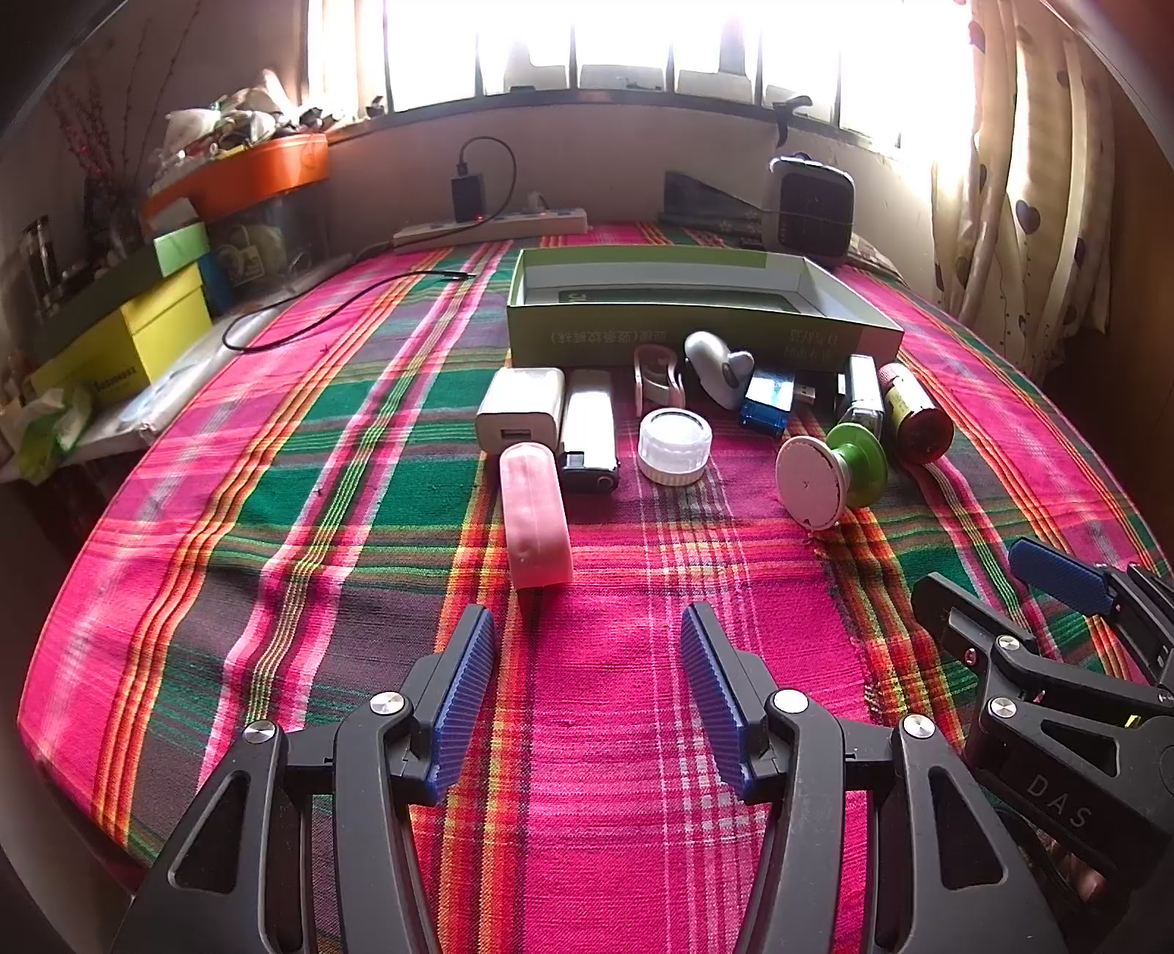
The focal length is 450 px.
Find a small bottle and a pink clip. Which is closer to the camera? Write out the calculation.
Small bottle: at (923, 428), depth ≈ 16.5 cm
Pink clip: at (532, 498), depth ≈ 13.3 cm
Depths: 13.3 < 16.5
Answer: pink clip
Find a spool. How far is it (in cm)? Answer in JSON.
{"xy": [821, 478], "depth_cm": 13.7}
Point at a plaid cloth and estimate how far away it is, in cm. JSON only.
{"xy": [307, 531], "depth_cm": 15.4}
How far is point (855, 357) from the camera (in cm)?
20.5
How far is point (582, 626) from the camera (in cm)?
12.7
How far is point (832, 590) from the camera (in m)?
0.13
